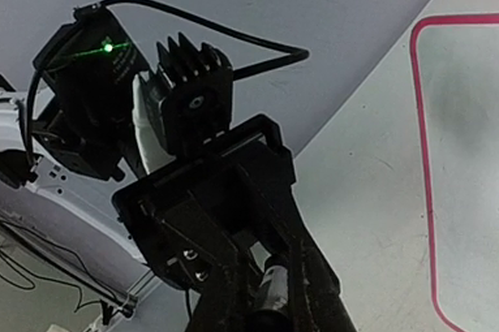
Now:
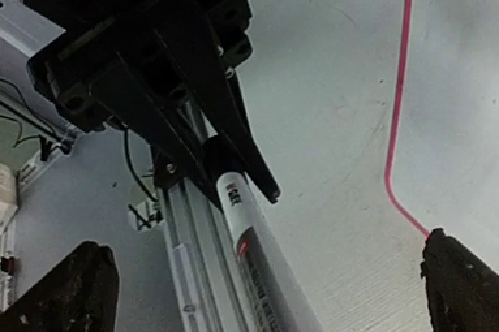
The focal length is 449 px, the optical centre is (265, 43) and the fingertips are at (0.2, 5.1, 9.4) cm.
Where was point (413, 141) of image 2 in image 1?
[452, 262]
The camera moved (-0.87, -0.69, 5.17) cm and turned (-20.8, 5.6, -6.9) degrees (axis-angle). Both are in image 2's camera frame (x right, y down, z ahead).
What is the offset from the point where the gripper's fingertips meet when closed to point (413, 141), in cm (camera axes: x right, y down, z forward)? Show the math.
Same point in image 1: (452, 262)
Lens distortion: too large to triangulate
Estimated depth ≈ 31.6 cm
Right of the camera ≈ 11.0 cm
Down from the camera ≈ 7.2 cm
Offset = (right, down, depth) - fingertips = (11.0, 7.2, 31.6) - (0.2, 5.1, 9.4) = (10.8, 2.1, 22.2) cm
Is that point where the fingertips would close? no
